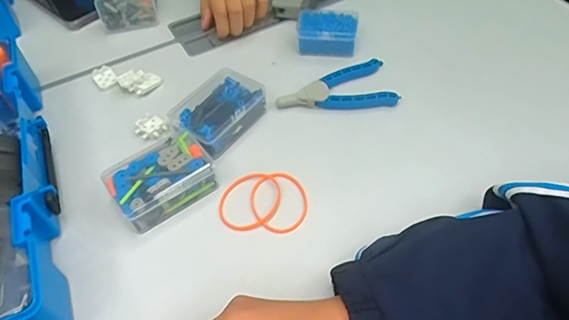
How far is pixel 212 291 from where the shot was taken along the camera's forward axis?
40.0 centimetres

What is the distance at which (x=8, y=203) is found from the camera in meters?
0.374

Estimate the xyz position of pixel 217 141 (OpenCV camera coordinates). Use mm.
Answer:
(-68, -18, 467)

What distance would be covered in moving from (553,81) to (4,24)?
78.8 centimetres

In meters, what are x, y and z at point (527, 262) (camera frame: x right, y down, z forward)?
(0.171, 0.072, 0.324)

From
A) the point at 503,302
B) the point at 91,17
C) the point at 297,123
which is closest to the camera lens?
the point at 503,302

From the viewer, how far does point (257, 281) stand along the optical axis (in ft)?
1.333

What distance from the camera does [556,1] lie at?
23.63 inches

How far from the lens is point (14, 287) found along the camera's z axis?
1.104 ft

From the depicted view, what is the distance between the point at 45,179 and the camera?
0.441 metres

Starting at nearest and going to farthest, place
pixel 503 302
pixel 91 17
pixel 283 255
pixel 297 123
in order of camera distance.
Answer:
1. pixel 503 302
2. pixel 283 255
3. pixel 297 123
4. pixel 91 17

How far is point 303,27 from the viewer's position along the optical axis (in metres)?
0.559

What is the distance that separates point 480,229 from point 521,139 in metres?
0.538

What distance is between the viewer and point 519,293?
316mm

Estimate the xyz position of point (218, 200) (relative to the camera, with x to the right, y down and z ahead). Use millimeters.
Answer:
(-64, 39, 447)

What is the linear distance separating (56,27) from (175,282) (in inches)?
17.71

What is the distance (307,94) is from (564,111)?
0.425 meters

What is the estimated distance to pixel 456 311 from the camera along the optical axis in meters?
0.314

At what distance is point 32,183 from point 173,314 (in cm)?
17.0

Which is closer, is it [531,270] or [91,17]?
[531,270]

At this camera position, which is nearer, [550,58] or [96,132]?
[96,132]

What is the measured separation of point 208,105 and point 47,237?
0.659 feet

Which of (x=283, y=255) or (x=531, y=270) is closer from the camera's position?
(x=531, y=270)
